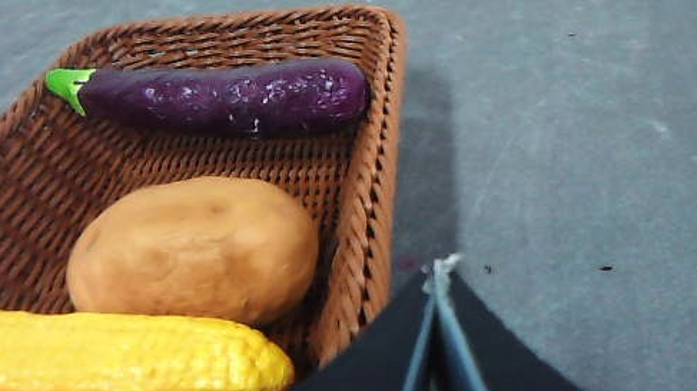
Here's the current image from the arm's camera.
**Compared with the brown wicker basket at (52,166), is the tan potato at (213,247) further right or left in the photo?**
right

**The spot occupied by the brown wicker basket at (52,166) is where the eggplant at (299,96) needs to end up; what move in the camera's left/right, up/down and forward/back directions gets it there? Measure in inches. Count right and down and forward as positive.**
(-4.8, 1.3, 0.5)

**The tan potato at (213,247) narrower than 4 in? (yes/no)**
Yes.

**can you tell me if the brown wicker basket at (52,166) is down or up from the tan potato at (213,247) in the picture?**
up

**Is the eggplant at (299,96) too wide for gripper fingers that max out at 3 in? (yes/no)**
No.

